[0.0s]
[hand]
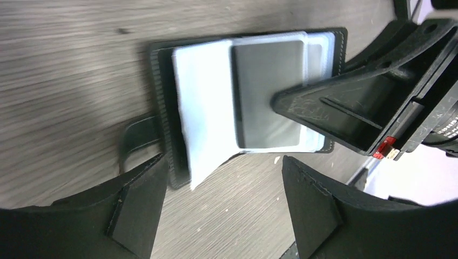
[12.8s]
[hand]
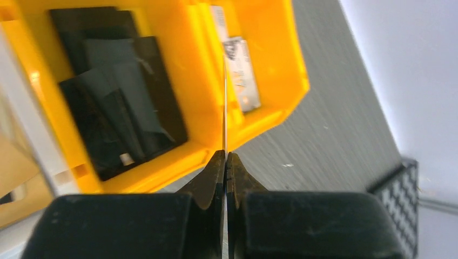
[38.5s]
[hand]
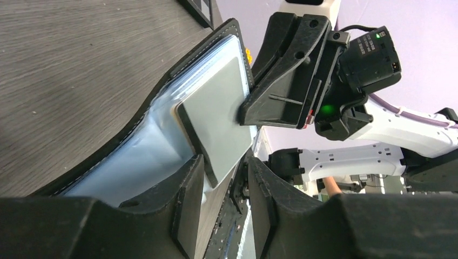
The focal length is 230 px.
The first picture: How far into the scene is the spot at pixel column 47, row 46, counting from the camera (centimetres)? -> About 10.5 centimetres
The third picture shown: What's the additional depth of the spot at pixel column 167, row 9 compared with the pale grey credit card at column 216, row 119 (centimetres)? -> About 25.6 centimetres
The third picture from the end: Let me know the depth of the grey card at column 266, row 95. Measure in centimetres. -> About 18.3 centimetres
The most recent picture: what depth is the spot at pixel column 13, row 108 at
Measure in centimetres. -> About 17.9 centimetres
